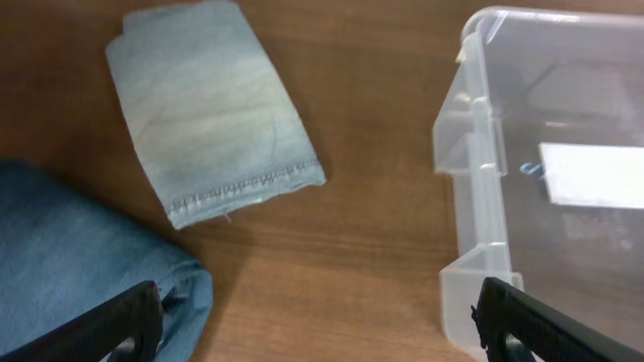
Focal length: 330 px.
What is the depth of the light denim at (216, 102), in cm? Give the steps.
Actual size ~ 15.9 cm
Endpoints: (130, 131), (280, 81)
Apparent size = sqrt((280 - 130)**2 + (131 - 81)**2) = 158 px
Depth = focal length * actual size / apparent size = 330 * 15.9 / 158 = 33.2 cm
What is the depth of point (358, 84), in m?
0.393
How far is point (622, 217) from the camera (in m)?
0.332
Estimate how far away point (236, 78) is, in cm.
34.5
